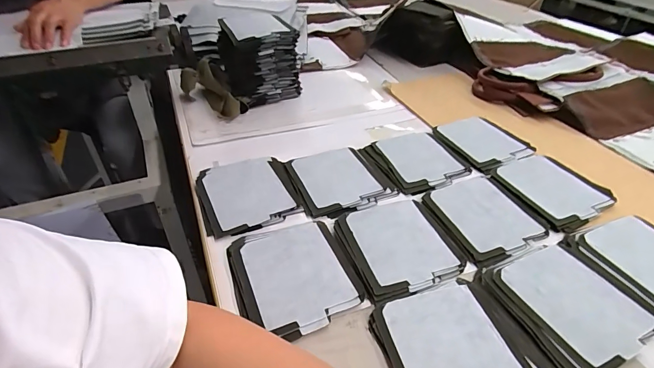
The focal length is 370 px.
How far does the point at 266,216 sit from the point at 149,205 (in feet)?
1.219

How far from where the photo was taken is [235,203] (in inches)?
20.67

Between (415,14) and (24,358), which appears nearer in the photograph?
(24,358)

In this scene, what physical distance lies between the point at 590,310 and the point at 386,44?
0.824 m

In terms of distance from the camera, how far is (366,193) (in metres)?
0.559

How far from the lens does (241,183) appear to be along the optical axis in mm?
564

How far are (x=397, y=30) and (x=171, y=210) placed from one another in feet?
2.360

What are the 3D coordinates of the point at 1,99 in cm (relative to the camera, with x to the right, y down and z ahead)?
(-58.0, -15.0, 65.7)

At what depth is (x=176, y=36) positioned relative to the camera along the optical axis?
0.711 metres

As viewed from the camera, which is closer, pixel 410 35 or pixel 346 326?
pixel 346 326

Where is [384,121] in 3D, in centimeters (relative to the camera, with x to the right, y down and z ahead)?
(11.4, -12.3, 74.0)

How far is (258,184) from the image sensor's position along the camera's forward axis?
1.848ft

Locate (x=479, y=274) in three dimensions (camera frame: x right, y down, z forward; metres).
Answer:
(0.185, 0.110, 0.454)

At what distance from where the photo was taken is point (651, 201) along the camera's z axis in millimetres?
564

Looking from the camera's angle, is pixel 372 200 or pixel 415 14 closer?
pixel 372 200

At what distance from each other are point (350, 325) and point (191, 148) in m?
0.416

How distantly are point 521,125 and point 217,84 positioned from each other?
0.613 metres

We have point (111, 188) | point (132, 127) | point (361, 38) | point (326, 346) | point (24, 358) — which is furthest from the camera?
point (361, 38)

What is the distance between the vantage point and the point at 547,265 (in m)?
0.458

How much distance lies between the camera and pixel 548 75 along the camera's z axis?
2.669 ft

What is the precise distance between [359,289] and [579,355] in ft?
0.743

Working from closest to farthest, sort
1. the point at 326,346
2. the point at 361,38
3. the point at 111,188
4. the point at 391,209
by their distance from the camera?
the point at 326,346
the point at 391,209
the point at 111,188
the point at 361,38

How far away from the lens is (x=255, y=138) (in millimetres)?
680
